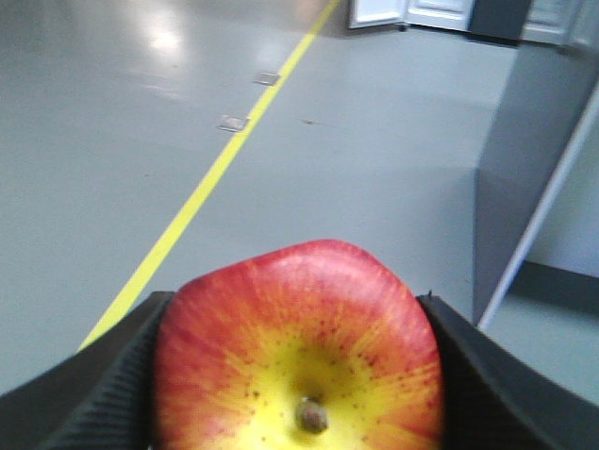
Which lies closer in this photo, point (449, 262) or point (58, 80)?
point (449, 262)

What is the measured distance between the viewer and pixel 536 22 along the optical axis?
4.423ft

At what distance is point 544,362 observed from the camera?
127.9 cm

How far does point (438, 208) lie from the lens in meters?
1.705

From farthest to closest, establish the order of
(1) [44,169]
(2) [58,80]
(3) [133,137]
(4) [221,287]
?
1. (2) [58,80]
2. (3) [133,137]
3. (1) [44,169]
4. (4) [221,287]

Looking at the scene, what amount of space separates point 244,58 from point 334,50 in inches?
20.25

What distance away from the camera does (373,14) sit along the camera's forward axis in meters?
2.722

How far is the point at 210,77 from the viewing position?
236.2cm

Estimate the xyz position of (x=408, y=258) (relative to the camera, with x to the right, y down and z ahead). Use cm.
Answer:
(35.6, 11.1, 152.3)

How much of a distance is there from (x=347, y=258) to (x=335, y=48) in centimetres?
274.6

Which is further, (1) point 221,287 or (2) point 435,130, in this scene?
(2) point 435,130

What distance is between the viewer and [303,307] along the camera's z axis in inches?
4.00

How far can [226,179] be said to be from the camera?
178.3 cm

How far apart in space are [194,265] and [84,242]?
38.3 cm

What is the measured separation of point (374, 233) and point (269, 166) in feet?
1.718

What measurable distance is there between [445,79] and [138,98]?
155.0cm

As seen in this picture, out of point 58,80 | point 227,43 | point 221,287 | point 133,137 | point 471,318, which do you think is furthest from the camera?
point 227,43

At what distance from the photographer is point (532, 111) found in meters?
1.212

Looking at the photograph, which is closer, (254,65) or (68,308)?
(68,308)

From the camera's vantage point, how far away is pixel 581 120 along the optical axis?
88.4 cm

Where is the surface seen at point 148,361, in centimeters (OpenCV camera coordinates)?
(-3.1, 2.8, 9.7)

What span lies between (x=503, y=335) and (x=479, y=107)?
128.5cm

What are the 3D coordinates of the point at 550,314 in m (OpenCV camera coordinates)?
(0.738, 0.264, 1.393)
